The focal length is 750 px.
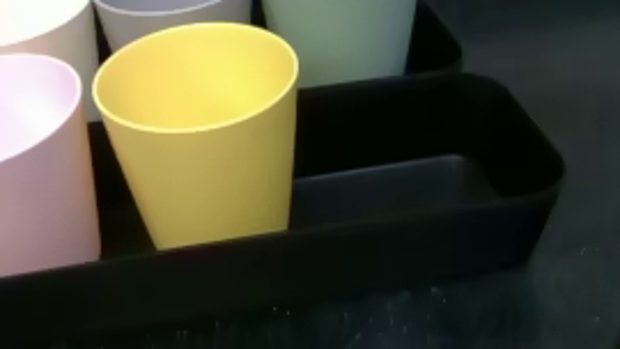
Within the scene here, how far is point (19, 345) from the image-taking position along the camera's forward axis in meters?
0.28

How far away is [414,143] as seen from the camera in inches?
13.89

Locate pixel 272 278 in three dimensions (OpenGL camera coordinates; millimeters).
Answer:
(-15, -38, -282)

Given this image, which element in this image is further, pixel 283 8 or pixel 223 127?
pixel 283 8

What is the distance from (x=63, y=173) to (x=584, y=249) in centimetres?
20.6

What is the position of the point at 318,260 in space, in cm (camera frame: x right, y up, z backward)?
(0.2, -3.1, -28.0)

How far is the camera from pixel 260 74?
285 millimetres

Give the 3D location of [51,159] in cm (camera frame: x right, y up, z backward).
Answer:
(-8.8, 0.5, -24.6)

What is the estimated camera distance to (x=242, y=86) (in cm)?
29.3

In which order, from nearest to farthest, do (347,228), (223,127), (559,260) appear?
1. (223,127)
2. (347,228)
3. (559,260)

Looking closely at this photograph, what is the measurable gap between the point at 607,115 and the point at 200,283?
225mm

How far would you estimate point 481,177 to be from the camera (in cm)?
34.9

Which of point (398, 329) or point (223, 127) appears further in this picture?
point (398, 329)

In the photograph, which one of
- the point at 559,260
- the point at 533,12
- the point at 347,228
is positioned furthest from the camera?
the point at 533,12

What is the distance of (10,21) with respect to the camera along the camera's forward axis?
0.35m

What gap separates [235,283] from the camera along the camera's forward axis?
0.28 meters

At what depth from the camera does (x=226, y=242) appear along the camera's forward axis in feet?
0.87

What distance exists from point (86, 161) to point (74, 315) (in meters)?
0.06

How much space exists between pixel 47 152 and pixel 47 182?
1.2 cm

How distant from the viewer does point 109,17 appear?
32.4 cm

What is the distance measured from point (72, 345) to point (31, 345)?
0.02 metres

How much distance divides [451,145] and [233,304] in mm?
132

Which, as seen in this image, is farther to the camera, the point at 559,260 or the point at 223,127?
the point at 559,260
